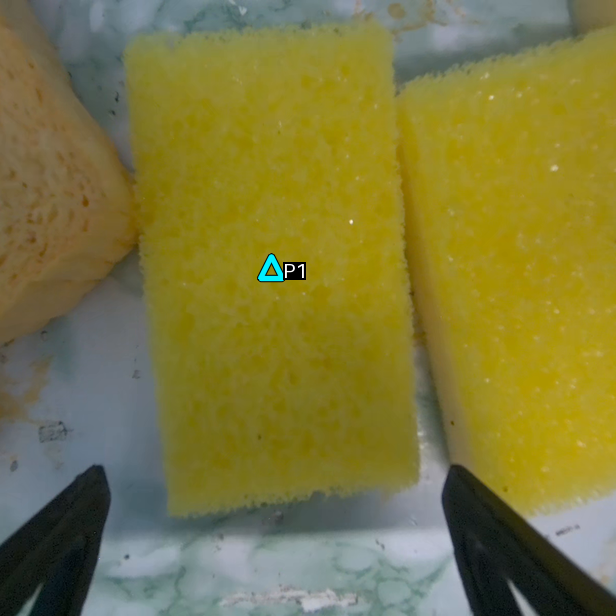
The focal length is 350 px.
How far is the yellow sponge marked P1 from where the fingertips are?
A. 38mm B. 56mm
B
